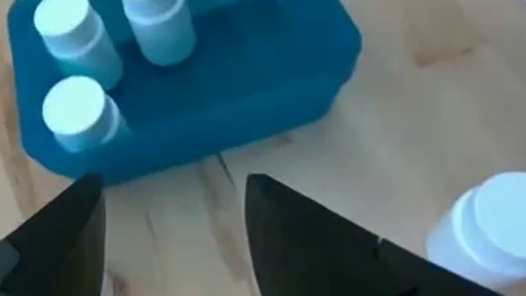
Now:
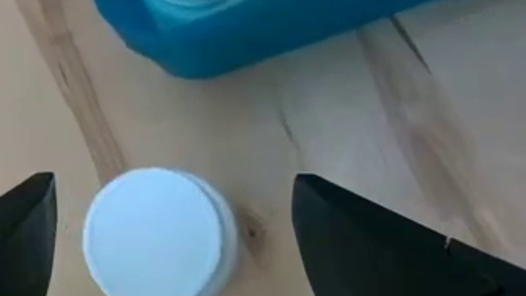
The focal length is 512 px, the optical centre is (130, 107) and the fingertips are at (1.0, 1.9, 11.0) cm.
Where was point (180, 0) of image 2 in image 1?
[68, 142]
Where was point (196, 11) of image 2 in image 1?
[78, 148]
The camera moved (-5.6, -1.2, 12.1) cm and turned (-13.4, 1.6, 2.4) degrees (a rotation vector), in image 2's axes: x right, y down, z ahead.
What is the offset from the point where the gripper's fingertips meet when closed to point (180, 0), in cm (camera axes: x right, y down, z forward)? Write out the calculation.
Match in image 1: (68, 142)
Lens distortion: small
Corrected for the turn = (68, 142) rotated by (13.4, -1.6, -2.4) degrees = (52, 24)
Disparity in x = 52 − 180 = -128 px
Pixels from centre = 52 − 130 = -78 px
Depth = (focal length × move right − pixels from centre × move ahead) ÷ disparity = (512 × (-5.6) − (-78) × 12.1) ÷ (-128) = (-2867.2 − (-943.8)) ÷ (-128) = -1923.4 ÷ (-128) = 15.0 cm
Right of the camera = (x − centre x) × depth ÷ focal length = (180 − 130) × 15.0 ÷ 512 = 1.5 cm
Down from the camera = (y − centre y) × depth ÷ focal length = (0 − 107) × 15.0 ÷ 512 = -3.1 cm
Offset = (right, down, depth) − fingertips = (1.5, -3.1, 15.0) − (1.0, 1.9, 11.0) = (0.5, -5.0, 4.0) cm
If I closed now, would that point be between the fingertips? no
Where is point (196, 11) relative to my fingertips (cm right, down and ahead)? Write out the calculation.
Match in image 1: (78, 148)
Lens distortion: small
Corrected for the turn = (78, 148) rotated by (13.4, -1.6, -2.4) degrees = (62, 30)
Disparity in x = 62 − 196 = -134 px
Pixels from centre = 62 − 130 = -68 px
Depth = (focal length × move right − pixels from centre × move ahead) ÷ disparity = (512 × (-5.6) − (-68) × 12.1) ÷ (-134) = (-2867.2 − (-822.8)) ÷ (-134) = -2044.4 ÷ (-134) = 15.3 cm
Right of the camera = (x − centre x) × depth ÷ focal length = (196 − 130) × 15.3 ÷ 512 = 2.0 cm
Down from the camera = (y − centre y) × depth ÷ focal length = (11 − 107) × 15.3 ÷ 512 = -2.9 cm
Offset = (right, down, depth) − fingertips = (2.0, -2.9, 15.3) − (1.0, 1.9, 11.0) = (1.0, -4.8, 4.3) cm
If I closed now, would that point be between the fingertips? no
